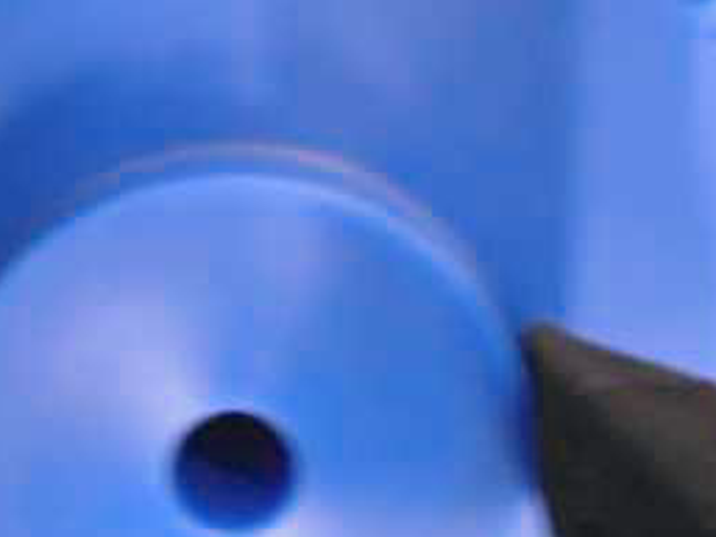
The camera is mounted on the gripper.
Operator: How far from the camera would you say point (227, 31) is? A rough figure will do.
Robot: Point (227, 31) sits about 0.16m away.
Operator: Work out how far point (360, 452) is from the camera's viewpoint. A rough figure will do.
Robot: Point (360, 452) sits about 0.16m away.
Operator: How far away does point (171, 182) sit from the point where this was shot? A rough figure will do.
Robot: Roughly 0.15m from the viewpoint.
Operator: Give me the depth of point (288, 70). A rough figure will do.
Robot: It's roughly 0.16m from the lens.
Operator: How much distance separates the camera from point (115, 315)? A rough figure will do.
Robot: About 0.16m.
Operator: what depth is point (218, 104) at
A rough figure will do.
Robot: Depth: 0.16m.
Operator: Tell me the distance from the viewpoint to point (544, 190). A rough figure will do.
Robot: The camera is 0.17m from point (544, 190).
